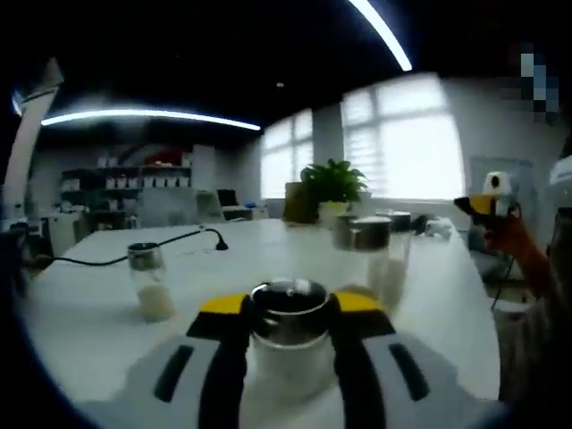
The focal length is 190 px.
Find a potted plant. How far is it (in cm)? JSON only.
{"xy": [334, 185], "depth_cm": 97.5}
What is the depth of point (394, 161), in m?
2.139
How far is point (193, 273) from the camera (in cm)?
31.5
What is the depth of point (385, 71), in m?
1.993
